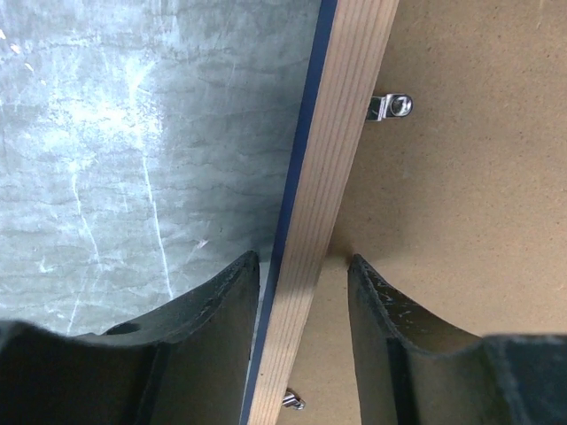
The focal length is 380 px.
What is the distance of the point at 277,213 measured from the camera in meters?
0.14

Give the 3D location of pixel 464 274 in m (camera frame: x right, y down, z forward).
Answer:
(0.079, 0.027, 0.159)

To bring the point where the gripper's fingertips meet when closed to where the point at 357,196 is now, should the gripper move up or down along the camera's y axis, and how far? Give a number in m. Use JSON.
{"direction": "up", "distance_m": 0.024}

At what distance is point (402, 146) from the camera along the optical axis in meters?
0.12

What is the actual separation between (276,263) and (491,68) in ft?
0.31

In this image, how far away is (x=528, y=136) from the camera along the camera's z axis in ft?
0.40

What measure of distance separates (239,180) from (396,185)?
5.5 centimetres

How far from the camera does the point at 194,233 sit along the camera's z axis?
14.5 centimetres

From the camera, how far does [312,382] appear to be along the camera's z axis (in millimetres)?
196

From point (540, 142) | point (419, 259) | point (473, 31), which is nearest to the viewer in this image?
point (473, 31)

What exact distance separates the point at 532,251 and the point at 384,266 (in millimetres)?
66

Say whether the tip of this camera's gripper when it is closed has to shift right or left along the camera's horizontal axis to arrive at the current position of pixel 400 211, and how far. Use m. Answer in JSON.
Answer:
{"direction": "right", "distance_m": 0.035}

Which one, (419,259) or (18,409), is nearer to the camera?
(18,409)

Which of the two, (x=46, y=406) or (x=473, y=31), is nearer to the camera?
(x=46, y=406)

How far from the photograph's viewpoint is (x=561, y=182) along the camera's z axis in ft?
0.44

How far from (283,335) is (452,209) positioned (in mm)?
84

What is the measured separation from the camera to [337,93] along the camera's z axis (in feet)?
0.33

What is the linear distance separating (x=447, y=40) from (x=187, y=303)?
0.327 ft

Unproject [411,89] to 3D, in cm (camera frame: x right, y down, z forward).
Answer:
(3.8, -3.7, 11.1)

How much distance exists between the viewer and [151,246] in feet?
0.48

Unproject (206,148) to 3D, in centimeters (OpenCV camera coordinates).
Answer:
(-2.4, -2.1, 12.6)

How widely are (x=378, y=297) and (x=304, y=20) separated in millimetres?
79

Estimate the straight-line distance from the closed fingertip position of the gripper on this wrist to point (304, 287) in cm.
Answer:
1.2

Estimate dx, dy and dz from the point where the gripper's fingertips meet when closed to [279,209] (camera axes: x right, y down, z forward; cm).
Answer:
(-0.9, -2.0, -0.6)

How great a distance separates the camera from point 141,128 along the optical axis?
121 millimetres

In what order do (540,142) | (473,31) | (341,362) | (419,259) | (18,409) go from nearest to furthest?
(18,409), (473,31), (540,142), (419,259), (341,362)
